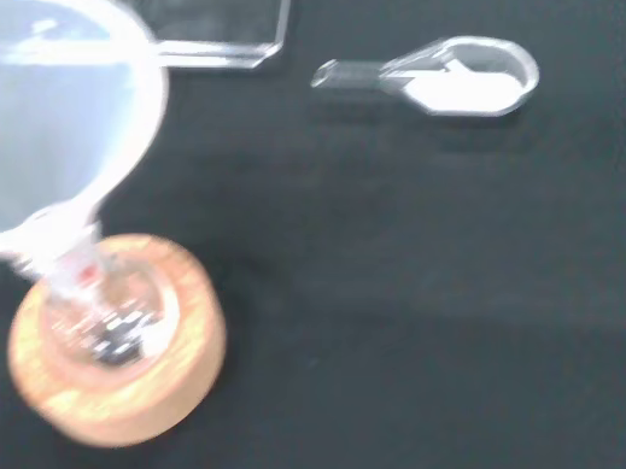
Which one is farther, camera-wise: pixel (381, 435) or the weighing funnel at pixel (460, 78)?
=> The weighing funnel at pixel (460, 78).
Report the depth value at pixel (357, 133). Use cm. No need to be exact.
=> 37 cm.
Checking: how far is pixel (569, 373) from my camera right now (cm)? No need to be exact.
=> 30 cm.
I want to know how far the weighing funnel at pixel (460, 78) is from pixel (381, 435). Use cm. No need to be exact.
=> 18 cm.
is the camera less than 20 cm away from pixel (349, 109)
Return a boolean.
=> False
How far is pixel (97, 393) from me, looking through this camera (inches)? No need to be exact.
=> 10 in.
